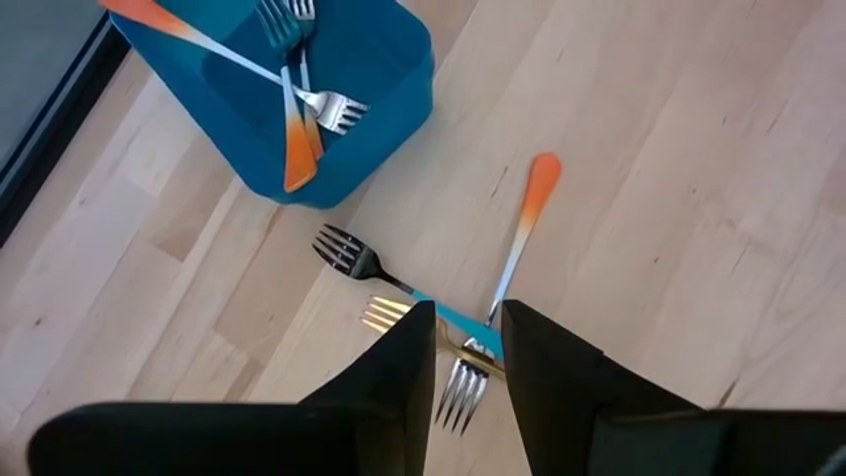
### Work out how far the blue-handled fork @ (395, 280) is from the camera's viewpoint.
0.266 m

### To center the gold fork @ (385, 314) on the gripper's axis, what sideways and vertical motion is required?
0.037 m left, 0.077 m down

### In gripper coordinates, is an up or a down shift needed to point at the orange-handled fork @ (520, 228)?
down

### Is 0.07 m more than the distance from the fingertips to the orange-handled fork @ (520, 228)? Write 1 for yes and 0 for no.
0

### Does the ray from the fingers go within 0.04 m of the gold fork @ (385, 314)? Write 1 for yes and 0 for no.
0

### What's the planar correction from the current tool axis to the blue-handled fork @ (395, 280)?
0.030 m left, 0.058 m down

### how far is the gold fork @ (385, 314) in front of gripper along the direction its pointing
0.138 m

